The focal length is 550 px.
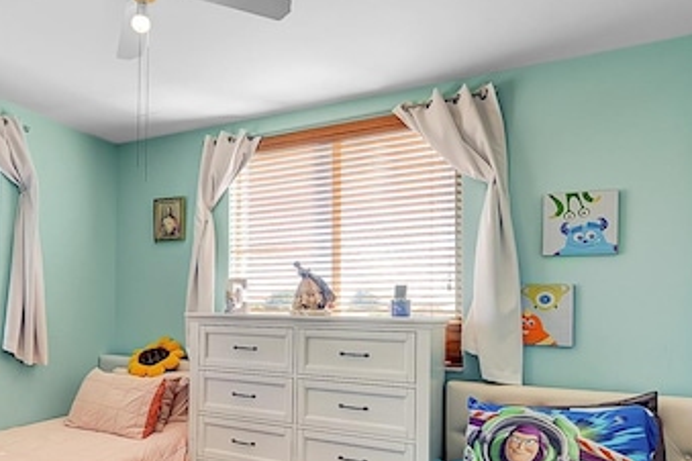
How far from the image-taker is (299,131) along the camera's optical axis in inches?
144

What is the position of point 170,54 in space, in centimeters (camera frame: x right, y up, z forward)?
(-88, 87, 277)

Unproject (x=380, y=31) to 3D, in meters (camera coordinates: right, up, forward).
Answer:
(0.12, 0.88, 2.74)

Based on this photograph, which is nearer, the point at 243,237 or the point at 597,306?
the point at 597,306

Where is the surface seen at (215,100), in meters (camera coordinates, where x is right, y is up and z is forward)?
(-0.81, 0.78, 3.39)

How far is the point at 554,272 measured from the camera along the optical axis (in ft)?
10.0

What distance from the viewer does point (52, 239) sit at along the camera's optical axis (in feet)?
11.2

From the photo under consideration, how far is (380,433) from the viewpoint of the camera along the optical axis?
273 cm

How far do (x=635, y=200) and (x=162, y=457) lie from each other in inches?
107

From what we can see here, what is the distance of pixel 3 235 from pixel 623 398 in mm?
3390

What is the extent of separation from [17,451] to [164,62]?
2.15 metres

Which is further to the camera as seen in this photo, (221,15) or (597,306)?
(597,306)

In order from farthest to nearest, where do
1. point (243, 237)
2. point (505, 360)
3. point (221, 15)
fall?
point (243, 237)
point (505, 360)
point (221, 15)

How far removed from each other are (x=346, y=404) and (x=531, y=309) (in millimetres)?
1055

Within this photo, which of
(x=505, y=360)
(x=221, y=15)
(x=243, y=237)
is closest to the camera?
(x=221, y=15)

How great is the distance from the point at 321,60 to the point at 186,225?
1.50 metres

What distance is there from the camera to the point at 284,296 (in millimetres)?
3582

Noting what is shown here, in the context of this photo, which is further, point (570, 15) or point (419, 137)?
point (419, 137)

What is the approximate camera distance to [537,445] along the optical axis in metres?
2.28

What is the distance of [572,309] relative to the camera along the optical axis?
2980mm

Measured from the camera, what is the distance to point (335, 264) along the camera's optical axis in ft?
11.4

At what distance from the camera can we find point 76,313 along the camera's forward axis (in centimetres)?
355

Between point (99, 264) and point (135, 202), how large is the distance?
538mm
